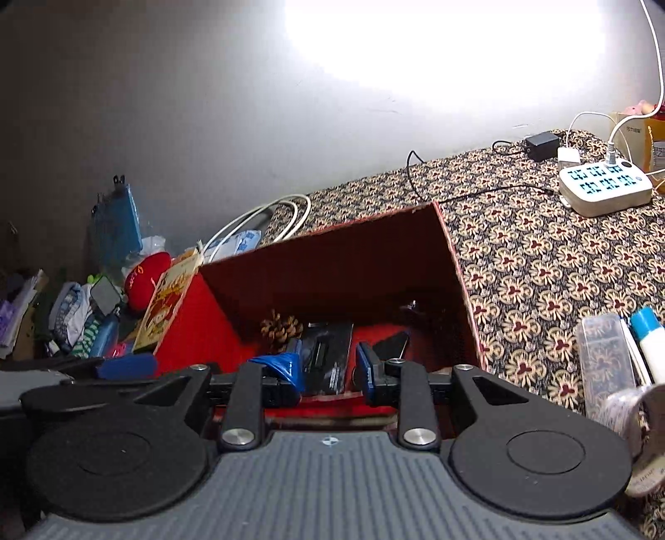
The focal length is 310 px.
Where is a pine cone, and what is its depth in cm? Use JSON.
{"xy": [278, 330], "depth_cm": 36.0}
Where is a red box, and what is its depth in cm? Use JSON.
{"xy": [363, 268], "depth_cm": 33.2}
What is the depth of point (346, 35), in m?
0.44
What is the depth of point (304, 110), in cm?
55.7
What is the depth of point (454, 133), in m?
0.54
